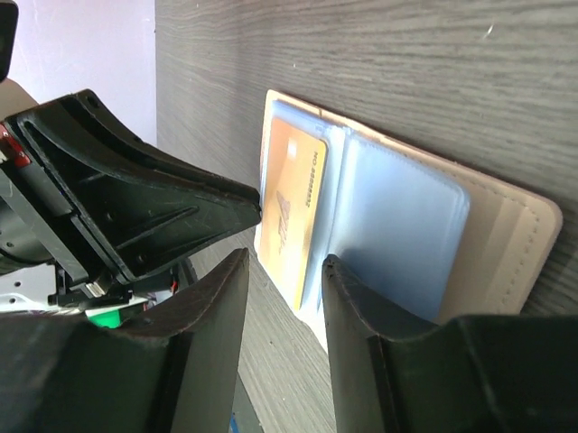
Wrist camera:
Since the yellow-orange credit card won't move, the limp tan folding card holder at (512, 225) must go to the left in the image to meet it.
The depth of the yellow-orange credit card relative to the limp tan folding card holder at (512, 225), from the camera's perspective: farther.
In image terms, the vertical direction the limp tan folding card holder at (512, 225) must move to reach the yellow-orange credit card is up.
